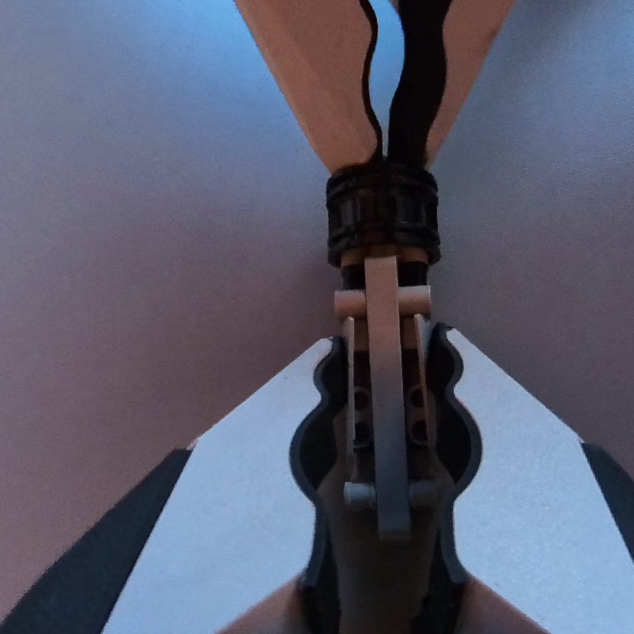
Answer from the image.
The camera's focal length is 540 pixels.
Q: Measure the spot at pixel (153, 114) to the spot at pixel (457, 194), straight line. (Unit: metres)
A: 0.106
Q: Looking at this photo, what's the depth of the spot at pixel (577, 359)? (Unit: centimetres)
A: 14.1
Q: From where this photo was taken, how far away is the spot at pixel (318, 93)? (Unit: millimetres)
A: 118
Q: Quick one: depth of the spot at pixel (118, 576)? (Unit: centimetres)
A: 7.3
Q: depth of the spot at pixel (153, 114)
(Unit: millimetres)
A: 200
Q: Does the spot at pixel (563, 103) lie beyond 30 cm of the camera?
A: no
